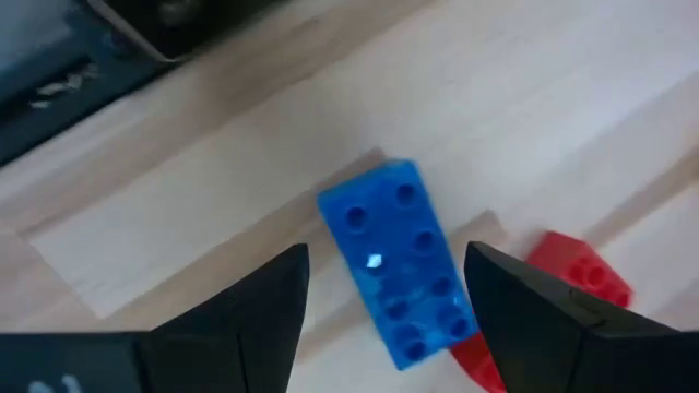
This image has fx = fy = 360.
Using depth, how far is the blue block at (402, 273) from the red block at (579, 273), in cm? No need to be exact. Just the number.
7
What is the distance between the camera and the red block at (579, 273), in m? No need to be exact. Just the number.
0.12
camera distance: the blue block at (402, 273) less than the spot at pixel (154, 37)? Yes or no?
No.
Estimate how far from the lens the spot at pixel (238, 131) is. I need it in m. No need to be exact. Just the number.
0.11
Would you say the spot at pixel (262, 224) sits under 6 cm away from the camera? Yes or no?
No.
